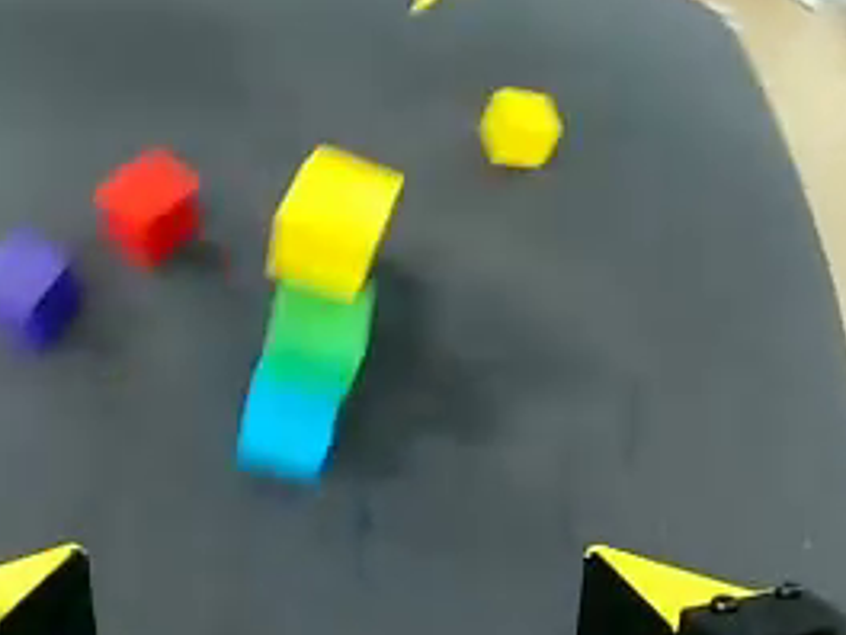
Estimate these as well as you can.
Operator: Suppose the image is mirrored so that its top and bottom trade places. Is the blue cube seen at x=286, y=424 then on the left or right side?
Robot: left
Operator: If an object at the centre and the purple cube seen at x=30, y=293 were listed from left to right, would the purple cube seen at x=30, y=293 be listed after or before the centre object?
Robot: before
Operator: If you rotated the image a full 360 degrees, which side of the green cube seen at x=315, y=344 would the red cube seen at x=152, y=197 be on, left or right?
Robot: left
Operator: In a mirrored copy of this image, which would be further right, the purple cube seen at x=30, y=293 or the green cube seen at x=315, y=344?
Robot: the purple cube
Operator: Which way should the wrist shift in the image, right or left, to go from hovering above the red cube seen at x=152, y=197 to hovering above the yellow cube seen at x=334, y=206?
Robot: right
